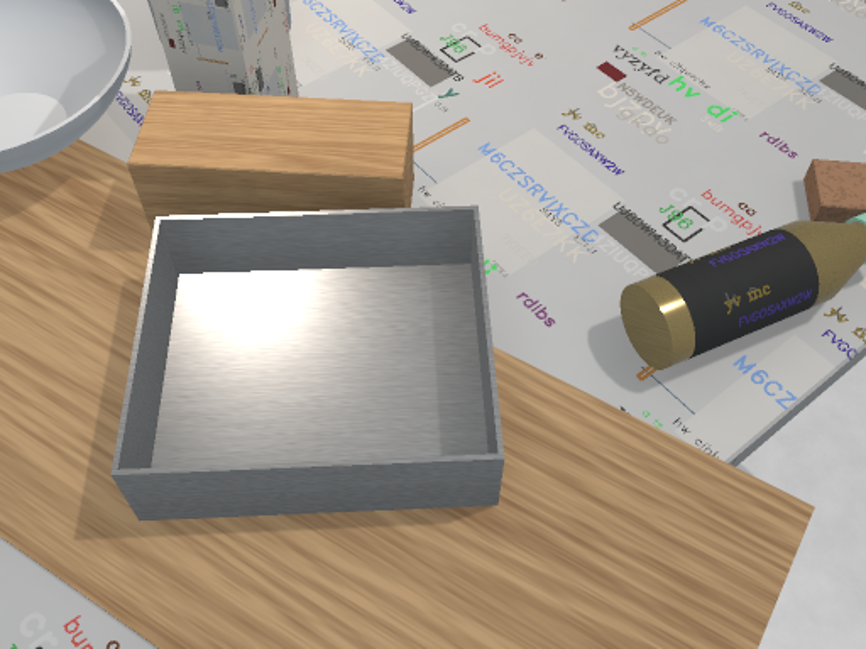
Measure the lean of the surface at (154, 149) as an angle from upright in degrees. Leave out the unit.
90

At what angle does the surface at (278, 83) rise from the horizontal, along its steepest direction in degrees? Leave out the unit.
90

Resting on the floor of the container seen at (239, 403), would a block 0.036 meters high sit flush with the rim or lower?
yes

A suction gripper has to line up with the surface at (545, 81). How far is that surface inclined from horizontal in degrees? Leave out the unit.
0

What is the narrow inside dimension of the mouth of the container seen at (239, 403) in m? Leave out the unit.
0.162

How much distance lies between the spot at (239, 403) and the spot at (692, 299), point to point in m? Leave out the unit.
0.261

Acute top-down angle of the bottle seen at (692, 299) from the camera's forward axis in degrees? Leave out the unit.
65

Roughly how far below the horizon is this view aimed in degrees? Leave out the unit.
54

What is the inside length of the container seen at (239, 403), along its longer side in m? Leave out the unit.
0.184

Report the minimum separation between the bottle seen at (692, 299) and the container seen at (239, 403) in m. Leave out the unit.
0.082

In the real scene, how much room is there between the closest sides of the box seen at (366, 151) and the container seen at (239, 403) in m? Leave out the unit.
0.009

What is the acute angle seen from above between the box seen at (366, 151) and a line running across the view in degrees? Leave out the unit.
4

